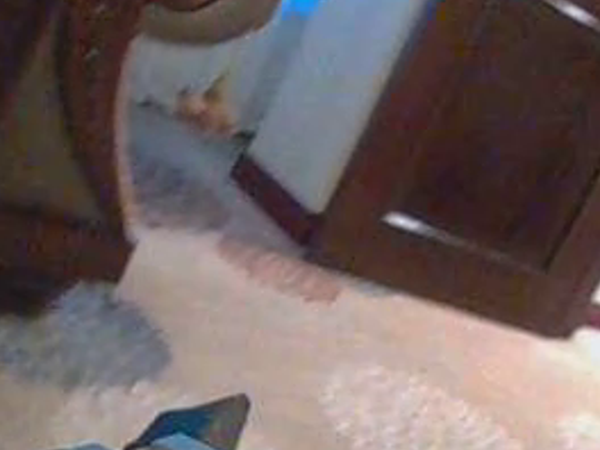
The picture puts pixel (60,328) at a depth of 137 cm.
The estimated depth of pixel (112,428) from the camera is 117 cm.
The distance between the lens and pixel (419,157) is 208 cm.
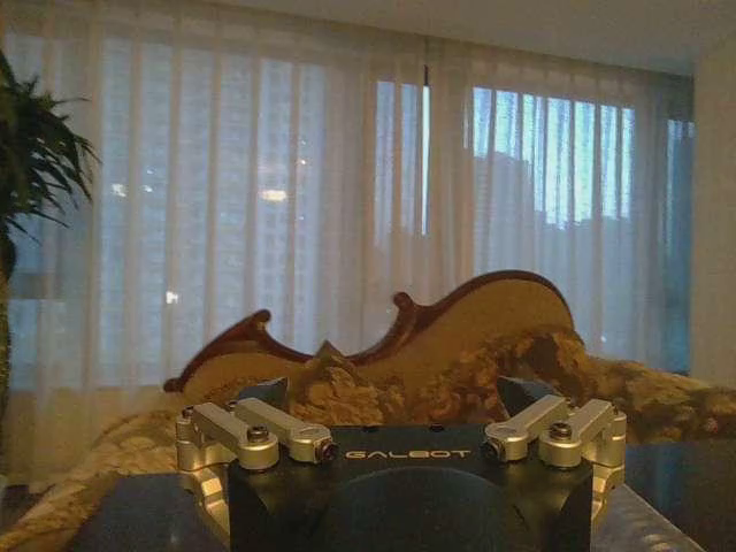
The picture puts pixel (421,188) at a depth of 253 cm.
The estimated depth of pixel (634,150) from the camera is 284 cm.
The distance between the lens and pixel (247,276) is 232 cm.
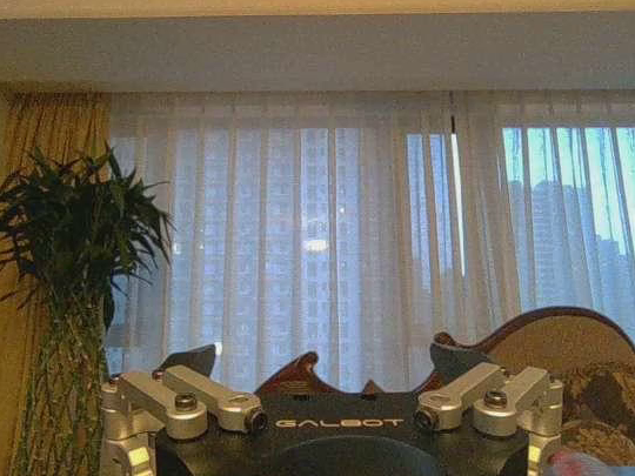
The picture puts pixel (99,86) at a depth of 247 cm.
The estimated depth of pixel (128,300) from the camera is 255 cm.
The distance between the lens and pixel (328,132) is 274 cm.
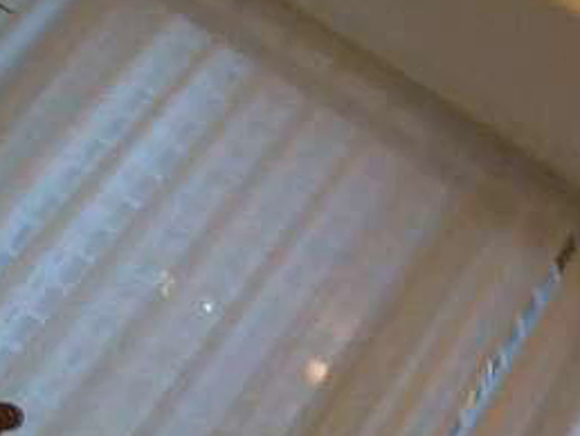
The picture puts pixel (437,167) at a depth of 276 cm.
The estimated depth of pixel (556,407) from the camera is 250 cm.
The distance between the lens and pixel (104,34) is 294 cm.
